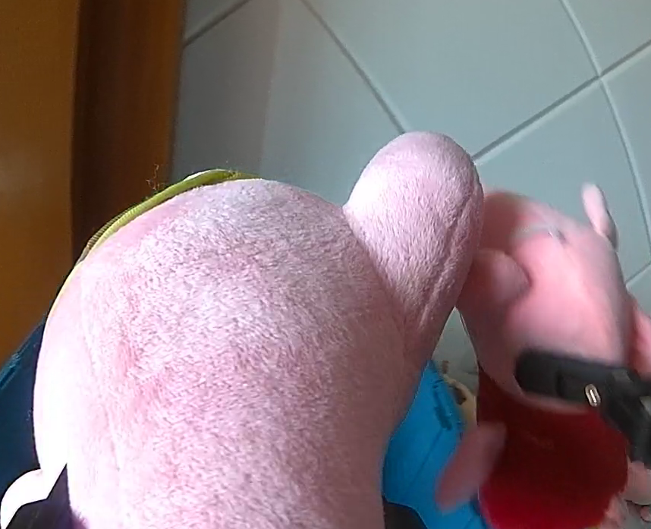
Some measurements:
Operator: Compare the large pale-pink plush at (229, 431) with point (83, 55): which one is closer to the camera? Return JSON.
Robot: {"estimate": "large pale-pink plush at (229, 431)"}
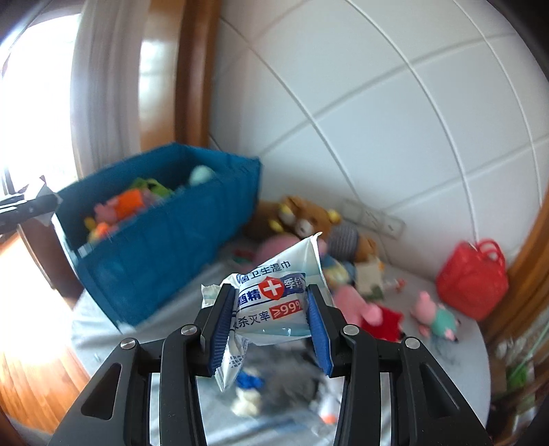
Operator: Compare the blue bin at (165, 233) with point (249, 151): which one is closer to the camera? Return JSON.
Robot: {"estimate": "blue bin at (165, 233)"}
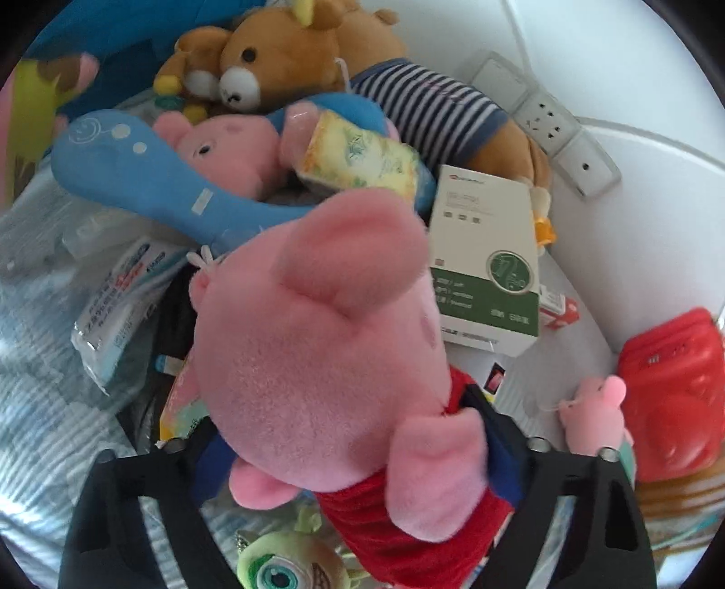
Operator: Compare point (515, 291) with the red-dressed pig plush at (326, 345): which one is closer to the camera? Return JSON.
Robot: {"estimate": "red-dressed pig plush at (326, 345)"}
